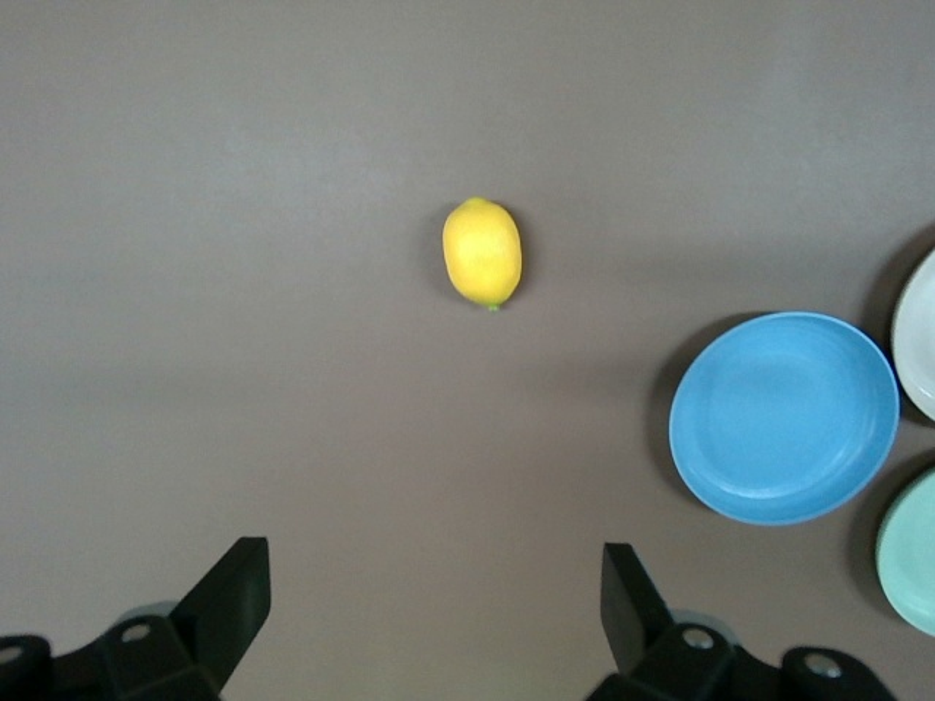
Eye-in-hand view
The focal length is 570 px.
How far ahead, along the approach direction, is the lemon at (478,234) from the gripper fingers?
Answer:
28.9 centimeters
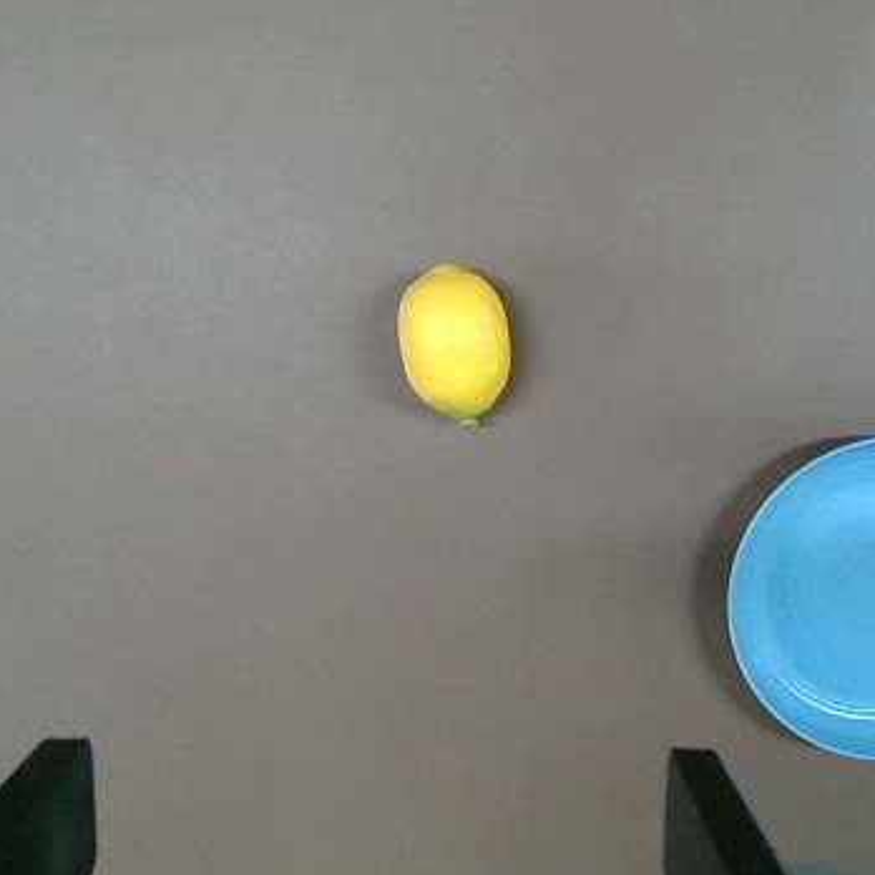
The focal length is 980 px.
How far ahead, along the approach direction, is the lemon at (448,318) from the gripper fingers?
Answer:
38.0 centimeters
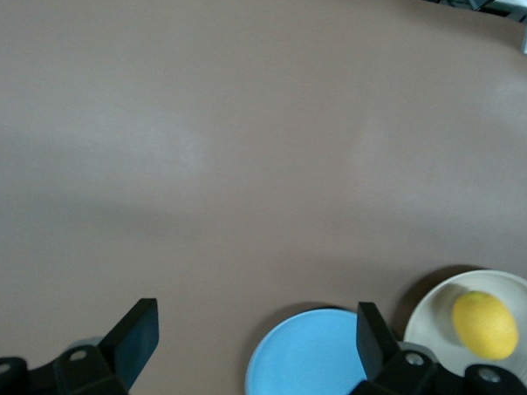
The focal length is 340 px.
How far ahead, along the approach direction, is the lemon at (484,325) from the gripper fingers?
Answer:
20.3 centimeters
